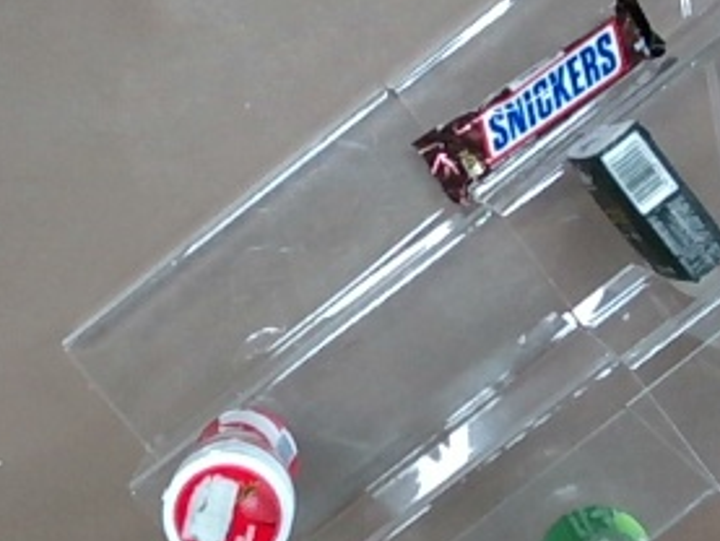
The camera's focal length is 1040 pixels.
Next, the distance between the spot at column 141, row 84 and the spot at column 297, row 123. Use inches.
3.6 inches.
The spot at column 11, row 193 — depth? Use inches.
23.0 inches.
Would the spot at column 339, row 487 be more than 44 inches from the camera in this shot? (Y/N)
N.
how far is the spot at column 16, row 136 from the spot at column 11, row 193 in real life
Use inches.
1.3 inches.
distance from camera to the spot at column 16, row 136? Use inches.
22.9 inches.
how far away is the spot at column 669, row 107 from the spot at column 339, row 487
Use inches.
11.4 inches.
